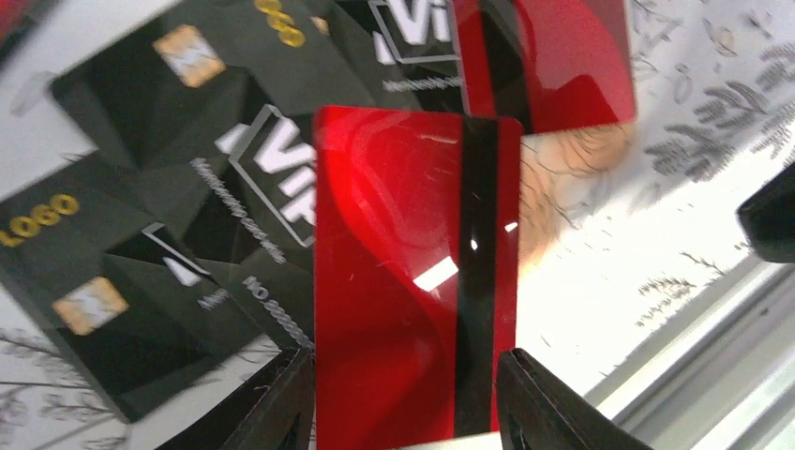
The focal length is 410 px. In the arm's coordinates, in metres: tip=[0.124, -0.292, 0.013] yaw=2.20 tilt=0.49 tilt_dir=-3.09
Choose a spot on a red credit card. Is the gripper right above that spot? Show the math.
Red credit card: at (412, 262)
Spot straight below the gripper: (399, 360)
Error right in the image ≈ 0.003 m
Error up in the image ≈ 0.025 m
Image right, in the arm's axes = (cos(yaw), sin(yaw)) = (cos(2.20), sin(2.20)) = (-0.589, 0.808)
Image up, in the arm's axes = (-sin(yaw), cos(yaw)) = (-0.808, -0.589)
Move = error right × image right + error up × image up = 0.003 × (-0.589, 0.808) + 0.025 × (-0.808, -0.589) = (-0.022, -0.012) m
Goal = tip + move = (0.124, -0.292) + (-0.022, -0.012) = (0.102, -0.304) m
Length of the move = √((-0.022)² + (-0.012)²) = 0.025 m
Lined up (within 0.02 m)? 0.025 ≥ 0.02, so no
